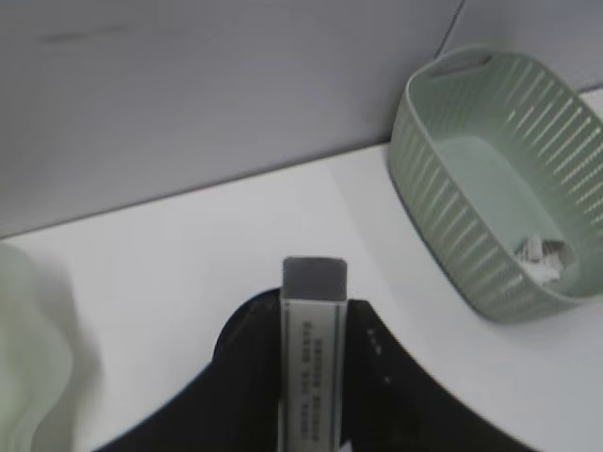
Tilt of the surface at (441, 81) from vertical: 10 degrees
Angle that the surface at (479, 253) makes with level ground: 84 degrees
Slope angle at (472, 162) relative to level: 1 degree
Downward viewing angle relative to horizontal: 60 degrees
